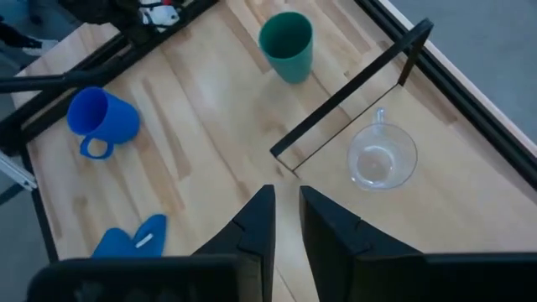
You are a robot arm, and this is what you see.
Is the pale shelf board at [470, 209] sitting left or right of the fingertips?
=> Right
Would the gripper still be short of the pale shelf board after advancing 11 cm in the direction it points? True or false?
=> True
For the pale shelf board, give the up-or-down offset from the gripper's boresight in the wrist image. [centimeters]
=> 13.2 cm down
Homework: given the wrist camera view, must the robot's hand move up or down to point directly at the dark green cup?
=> Up
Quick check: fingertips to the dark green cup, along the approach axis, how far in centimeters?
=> Approximately 37.3 cm
